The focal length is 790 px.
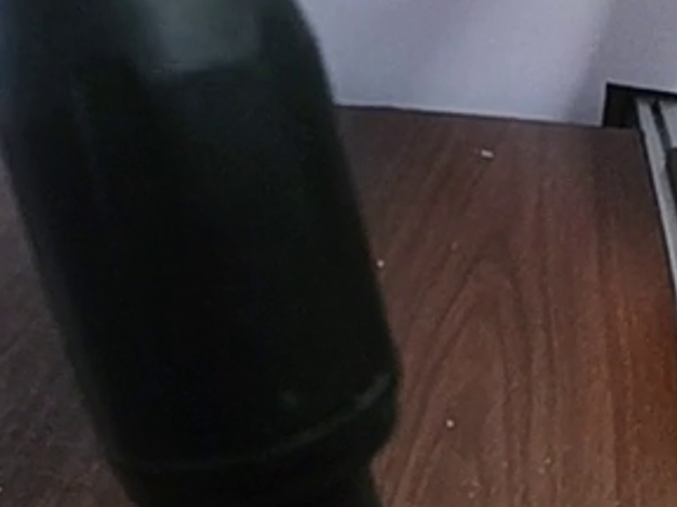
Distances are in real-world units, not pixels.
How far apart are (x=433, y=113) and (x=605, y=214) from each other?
0.566 feet

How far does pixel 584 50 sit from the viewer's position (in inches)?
22.46

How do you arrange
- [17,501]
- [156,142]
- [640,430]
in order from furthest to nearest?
[640,430]
[17,501]
[156,142]

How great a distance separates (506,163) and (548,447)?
0.806 feet

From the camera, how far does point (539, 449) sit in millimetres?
274

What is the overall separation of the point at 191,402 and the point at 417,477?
0.750 ft

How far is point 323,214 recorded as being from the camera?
53 mm

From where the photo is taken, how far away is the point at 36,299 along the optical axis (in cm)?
36.7

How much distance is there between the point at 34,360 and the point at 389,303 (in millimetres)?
160

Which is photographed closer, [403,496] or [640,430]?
[403,496]

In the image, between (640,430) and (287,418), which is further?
(640,430)

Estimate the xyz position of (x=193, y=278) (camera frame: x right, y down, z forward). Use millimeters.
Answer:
(-9, 2, 49)

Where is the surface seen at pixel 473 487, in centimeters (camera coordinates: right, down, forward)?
(4.7, 8.0, 26.0)

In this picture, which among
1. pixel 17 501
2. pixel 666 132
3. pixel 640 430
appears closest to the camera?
pixel 17 501

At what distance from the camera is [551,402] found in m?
0.29

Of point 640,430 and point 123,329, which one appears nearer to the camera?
point 123,329

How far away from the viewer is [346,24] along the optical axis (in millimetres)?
606

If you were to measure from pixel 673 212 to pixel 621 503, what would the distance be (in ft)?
0.73

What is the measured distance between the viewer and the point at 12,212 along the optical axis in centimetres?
44.7

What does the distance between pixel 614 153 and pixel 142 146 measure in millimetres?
490

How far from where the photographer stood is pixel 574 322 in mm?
340

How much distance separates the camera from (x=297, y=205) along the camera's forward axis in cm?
5.1

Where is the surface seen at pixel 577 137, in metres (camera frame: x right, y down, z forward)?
(0.161, -0.079, 0.514)
